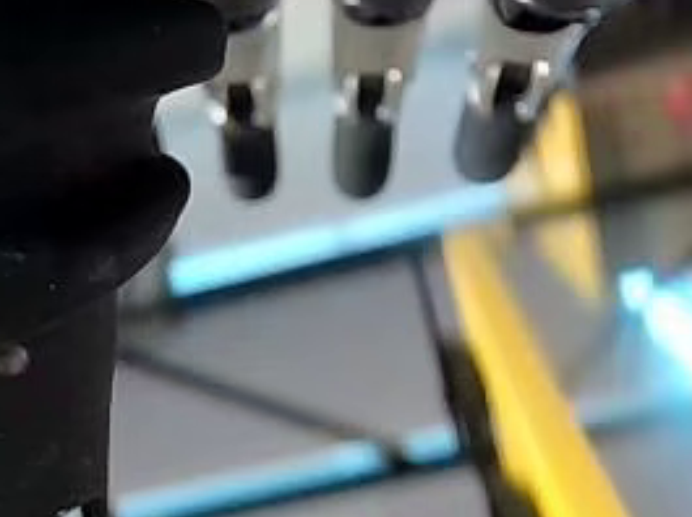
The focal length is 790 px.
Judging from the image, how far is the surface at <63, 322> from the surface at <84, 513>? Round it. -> 3 cm
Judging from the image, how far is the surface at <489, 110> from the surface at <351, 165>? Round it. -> 4 cm
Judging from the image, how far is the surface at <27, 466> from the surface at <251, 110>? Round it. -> 12 cm
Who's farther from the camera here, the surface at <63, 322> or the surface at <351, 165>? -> the surface at <351, 165>
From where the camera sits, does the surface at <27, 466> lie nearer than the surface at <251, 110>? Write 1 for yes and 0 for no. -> 1
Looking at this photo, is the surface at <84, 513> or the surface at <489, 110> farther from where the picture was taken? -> the surface at <489, 110>
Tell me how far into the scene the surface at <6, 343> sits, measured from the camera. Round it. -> 6 cm
